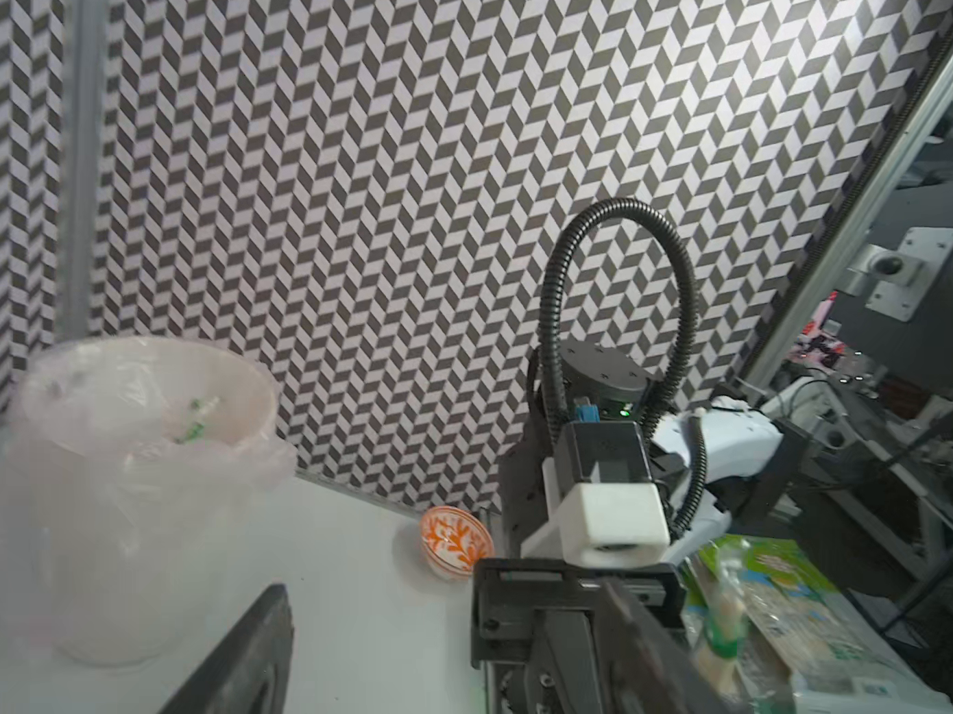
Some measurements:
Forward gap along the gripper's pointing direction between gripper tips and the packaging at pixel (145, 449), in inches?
The packaging at pixel (145, 449): 7.5 in.
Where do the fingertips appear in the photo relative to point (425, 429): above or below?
In the photo, the fingertips are below point (425, 429).
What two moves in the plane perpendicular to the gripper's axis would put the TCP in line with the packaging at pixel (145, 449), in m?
You'd move 0.194 m left and 0.127 m down.
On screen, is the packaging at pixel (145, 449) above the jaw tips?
Yes.
